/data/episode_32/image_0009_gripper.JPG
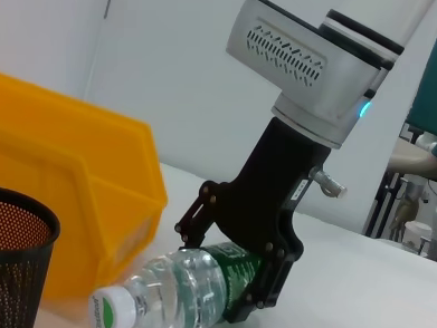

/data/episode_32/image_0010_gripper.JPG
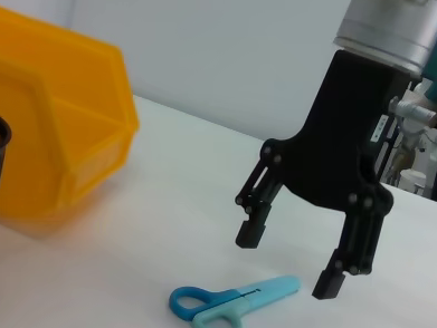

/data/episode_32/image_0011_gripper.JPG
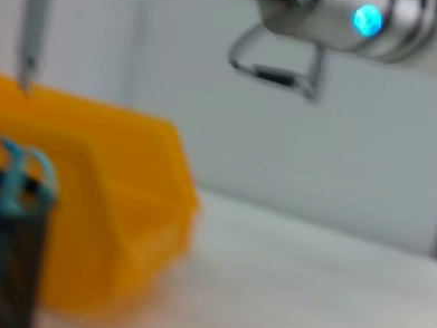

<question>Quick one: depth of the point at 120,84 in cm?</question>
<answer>approx. 84.3 centimeters</answer>
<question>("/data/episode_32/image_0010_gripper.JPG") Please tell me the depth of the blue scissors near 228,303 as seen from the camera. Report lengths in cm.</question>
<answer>approx. 46.3 centimeters</answer>
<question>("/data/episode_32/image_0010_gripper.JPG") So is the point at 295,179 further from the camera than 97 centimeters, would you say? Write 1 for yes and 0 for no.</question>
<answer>0</answer>
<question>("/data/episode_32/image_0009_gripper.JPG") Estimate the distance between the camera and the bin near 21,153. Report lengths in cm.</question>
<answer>approx. 46.0 centimeters</answer>
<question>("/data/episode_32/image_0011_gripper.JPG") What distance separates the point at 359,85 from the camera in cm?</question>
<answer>approx. 78.2 centimeters</answer>
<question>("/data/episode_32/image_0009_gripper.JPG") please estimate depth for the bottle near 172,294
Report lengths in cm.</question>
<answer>approx. 45.4 centimeters</answer>
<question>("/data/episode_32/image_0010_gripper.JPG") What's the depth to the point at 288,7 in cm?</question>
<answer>approx. 81.1 centimeters</answer>
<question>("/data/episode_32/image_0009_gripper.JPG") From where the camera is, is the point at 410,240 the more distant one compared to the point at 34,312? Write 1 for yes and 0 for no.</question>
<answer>1</answer>
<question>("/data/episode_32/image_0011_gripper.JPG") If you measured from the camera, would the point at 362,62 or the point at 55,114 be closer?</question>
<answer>the point at 55,114</answer>
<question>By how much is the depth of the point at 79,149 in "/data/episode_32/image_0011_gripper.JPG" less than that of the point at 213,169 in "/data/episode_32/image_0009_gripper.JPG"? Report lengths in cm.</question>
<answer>47.2 centimeters</answer>
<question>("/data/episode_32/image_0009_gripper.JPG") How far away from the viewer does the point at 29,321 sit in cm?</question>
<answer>approx. 38.2 centimeters</answer>
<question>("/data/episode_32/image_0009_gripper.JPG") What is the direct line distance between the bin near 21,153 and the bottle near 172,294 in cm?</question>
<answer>approx. 14.0 centimeters</answer>
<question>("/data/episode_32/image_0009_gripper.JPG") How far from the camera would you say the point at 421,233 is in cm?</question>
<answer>approx. 204.9 centimeters</answer>
